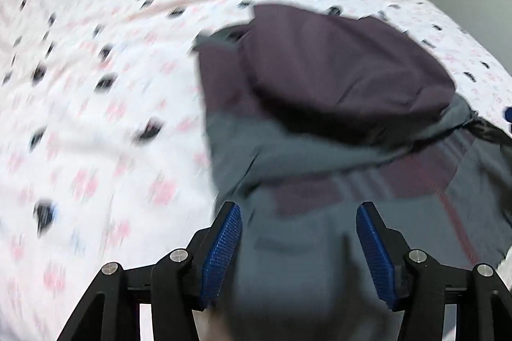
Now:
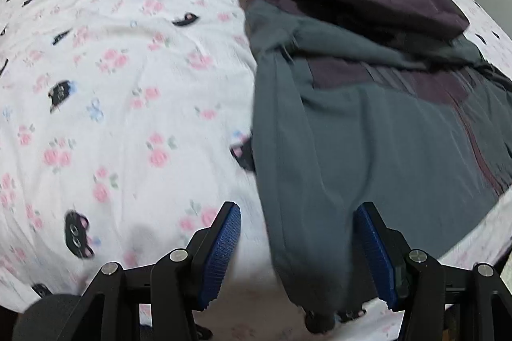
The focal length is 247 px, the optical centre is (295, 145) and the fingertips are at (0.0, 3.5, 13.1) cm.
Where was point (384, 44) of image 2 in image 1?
[356, 144]
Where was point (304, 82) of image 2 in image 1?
[267, 216]
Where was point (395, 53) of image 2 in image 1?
[370, 152]
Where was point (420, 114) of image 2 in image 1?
[396, 222]
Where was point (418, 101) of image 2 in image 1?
[393, 204]
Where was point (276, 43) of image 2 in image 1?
[230, 183]
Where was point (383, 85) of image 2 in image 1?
[353, 200]
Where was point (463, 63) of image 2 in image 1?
[450, 129]
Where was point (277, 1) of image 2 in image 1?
[237, 102]
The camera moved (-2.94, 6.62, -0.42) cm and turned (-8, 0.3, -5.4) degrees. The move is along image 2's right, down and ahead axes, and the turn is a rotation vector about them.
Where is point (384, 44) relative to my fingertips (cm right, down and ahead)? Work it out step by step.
In image 1: (356, 144)
Lens distortion: too large to triangulate
Depth by eye ≈ 19.5 cm
Right of the camera ≈ 7.8 cm
Down from the camera ≈ -8.9 cm
From the fingertips = (right, down, depth) - fingertips = (7.8, -8.9, 19.5) - (0.0, 3.5, 13.1) = (7.8, -12.4, 6.4) cm
Between the fingers? no
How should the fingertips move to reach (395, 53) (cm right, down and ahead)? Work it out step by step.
In image 1: (370, 152)
Lens distortion: too large to triangulate
Depth by eye ≈ 19.9 cm
Right of the camera ≈ 9.1 cm
Down from the camera ≈ -8.3 cm
From the fingertips = (right, down, depth) - fingertips = (9.1, -8.3, 19.9) - (0.0, 3.5, 13.1) = (9.1, -11.8, 6.8) cm
Between the fingers? no
